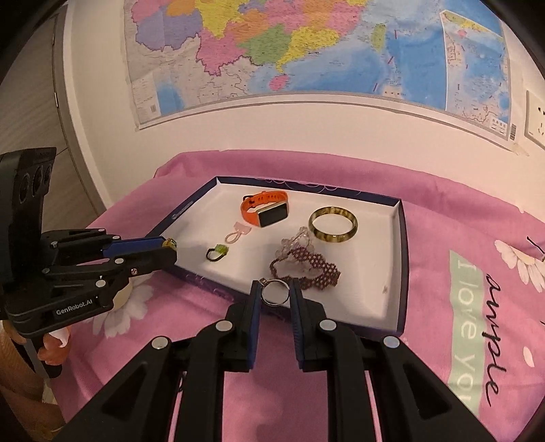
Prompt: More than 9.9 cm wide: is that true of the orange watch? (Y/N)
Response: N

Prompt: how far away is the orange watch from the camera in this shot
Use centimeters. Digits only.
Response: 26.2

